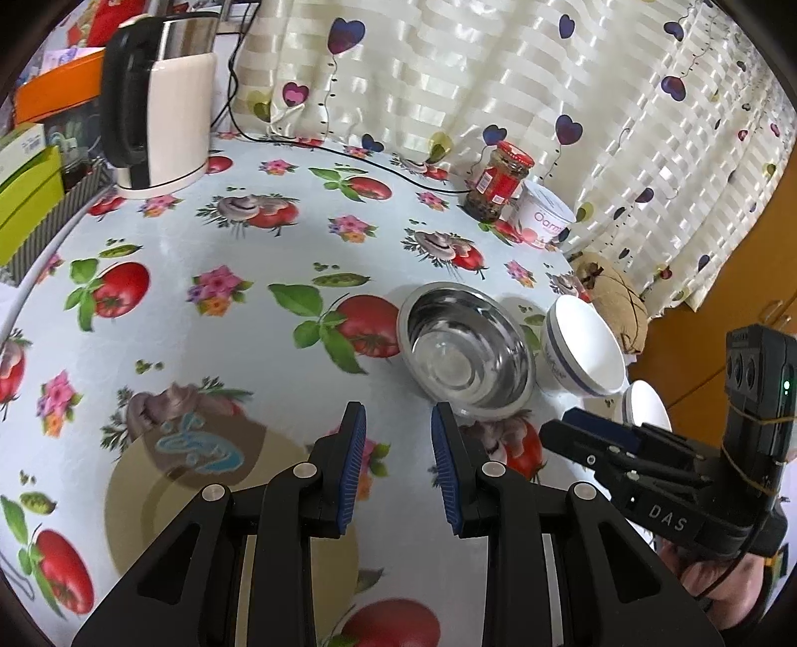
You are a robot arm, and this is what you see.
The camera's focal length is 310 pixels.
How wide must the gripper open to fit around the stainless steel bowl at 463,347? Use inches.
5.0 in.
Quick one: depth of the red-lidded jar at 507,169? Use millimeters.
388 mm.
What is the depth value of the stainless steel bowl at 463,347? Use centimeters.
28.7 cm.
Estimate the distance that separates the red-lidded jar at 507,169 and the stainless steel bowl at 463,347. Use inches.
11.6 in.
